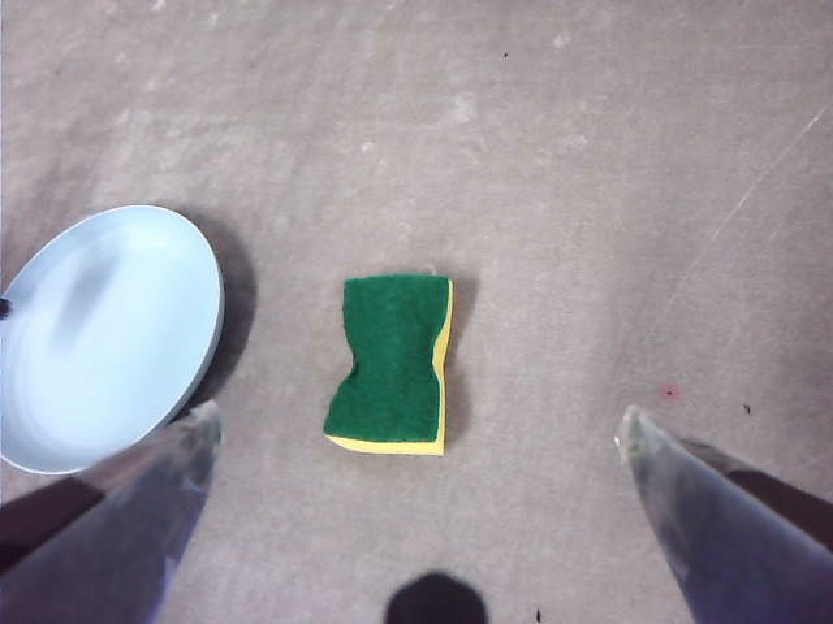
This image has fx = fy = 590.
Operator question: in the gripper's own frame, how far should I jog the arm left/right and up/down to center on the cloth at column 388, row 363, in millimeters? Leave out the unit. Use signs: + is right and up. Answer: [-21, -77]
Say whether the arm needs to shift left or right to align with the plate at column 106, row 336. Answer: left
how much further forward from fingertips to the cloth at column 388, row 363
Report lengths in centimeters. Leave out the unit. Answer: 18.6
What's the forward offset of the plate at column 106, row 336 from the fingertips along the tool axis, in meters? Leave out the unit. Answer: 0.286
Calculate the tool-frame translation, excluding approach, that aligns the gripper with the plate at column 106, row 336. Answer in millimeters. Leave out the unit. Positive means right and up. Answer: [-237, -103]
